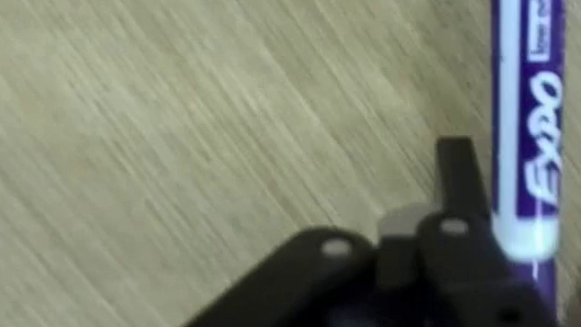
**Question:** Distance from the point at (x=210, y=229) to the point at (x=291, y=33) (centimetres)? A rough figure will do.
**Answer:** 6 centimetres

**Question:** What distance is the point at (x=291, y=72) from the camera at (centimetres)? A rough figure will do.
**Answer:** 21 centimetres

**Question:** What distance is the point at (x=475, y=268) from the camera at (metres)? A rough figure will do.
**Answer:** 0.11 metres

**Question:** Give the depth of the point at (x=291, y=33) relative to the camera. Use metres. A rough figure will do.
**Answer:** 0.21 metres

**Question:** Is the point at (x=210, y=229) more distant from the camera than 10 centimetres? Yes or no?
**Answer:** Yes

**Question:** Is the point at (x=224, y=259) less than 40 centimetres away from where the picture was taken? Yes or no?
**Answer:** Yes

